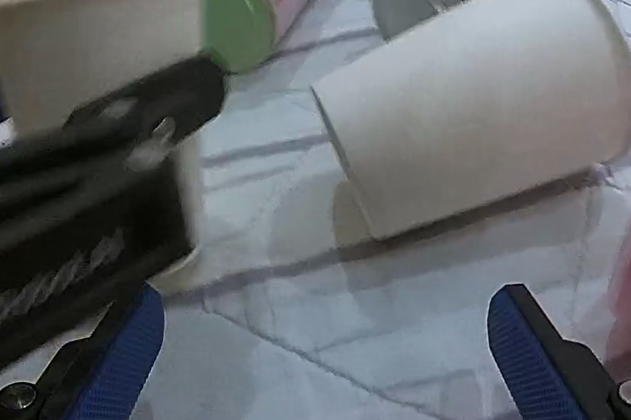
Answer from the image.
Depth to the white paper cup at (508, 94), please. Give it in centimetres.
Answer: About 12.9 cm
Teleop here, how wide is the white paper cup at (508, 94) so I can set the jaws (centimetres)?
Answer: About 5.6 cm
